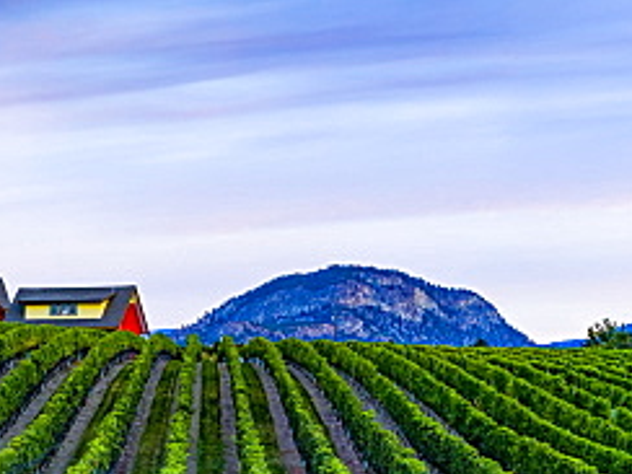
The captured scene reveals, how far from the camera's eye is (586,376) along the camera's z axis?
199ft

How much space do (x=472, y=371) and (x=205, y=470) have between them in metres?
21.9

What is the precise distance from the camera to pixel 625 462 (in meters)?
33.3

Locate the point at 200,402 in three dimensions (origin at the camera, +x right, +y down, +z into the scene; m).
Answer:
(-5.28, 7.54, 57.17)

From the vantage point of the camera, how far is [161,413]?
176 feet

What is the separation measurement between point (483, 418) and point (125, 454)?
1243 centimetres

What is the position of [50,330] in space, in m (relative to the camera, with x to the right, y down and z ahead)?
(-15.72, 5.51, 73.88)

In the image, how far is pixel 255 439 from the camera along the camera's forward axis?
40.9 meters

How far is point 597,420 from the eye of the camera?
41540 mm

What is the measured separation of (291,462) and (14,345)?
80.1ft

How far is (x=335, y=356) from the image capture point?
237 feet

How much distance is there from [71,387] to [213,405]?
23.7 ft

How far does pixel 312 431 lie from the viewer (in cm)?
4061

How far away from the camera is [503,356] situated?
249 ft

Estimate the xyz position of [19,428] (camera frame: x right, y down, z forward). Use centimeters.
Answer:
(-1131, 729, 4761)

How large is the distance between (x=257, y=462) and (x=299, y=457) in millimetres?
10037

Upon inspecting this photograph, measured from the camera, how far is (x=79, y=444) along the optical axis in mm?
44535

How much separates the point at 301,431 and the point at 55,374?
73.6 feet
